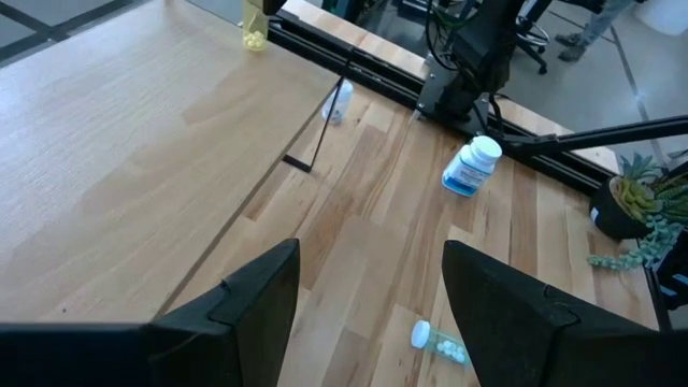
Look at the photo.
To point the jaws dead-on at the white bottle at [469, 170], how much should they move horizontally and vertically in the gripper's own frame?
6.2 inches right; 2.9 inches down
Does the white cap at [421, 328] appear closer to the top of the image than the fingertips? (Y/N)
N
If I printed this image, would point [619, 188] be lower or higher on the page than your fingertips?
higher
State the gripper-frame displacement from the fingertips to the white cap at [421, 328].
2.6 inches right; 7.7 inches down; 7.6 inches forward
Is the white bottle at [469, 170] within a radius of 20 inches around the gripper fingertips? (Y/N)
Y
